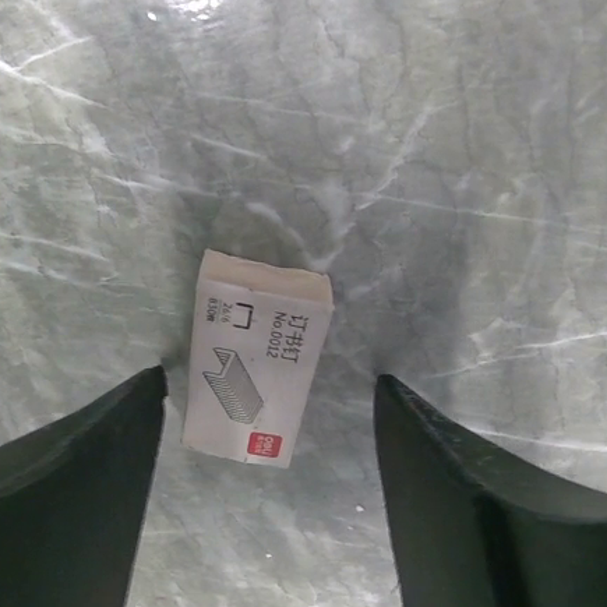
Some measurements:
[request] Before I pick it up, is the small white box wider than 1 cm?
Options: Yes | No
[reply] Yes
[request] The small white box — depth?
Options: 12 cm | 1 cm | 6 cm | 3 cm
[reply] 12 cm
